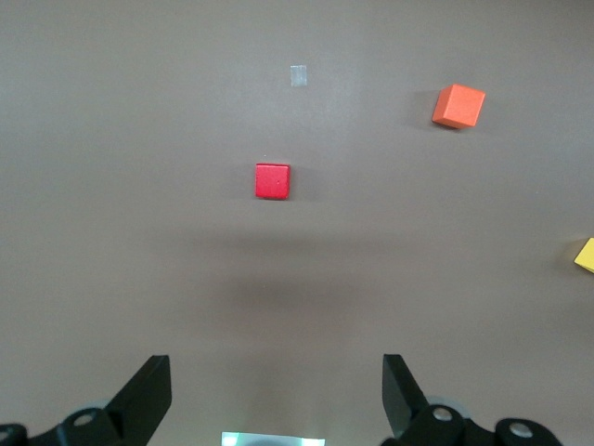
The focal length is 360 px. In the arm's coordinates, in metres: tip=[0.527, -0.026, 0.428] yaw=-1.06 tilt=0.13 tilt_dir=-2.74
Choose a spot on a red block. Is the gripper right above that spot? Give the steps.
Red block: at (272, 180)
Where the gripper would land: (297, 206)
Offset right in the picture ≈ -0.036 m
Offset up in the picture ≈ 0.046 m
Picture right, in the arm's axes = (cos(yaw), sin(yaw)) = (cos(-1.06), sin(-1.06)) = (0.489, -0.872)
Picture up, in the arm's axes = (-sin(yaw), cos(yaw)) = (0.872, 0.489)
Move = offset right × picture right + offset up × picture up = -0.036 × (0.489, -0.872) + 0.046 × (0.872, 0.489) = (0.023, 0.054) m
Target = tip + move = (0.527, -0.026) + (0.023, 0.054) = (0.550, 0.028) m
Distance to move = √(0.023² + 0.054²) = 0.059 m
Lined up (within 0.02 m)? 0.059 ≥ 0.02, so no
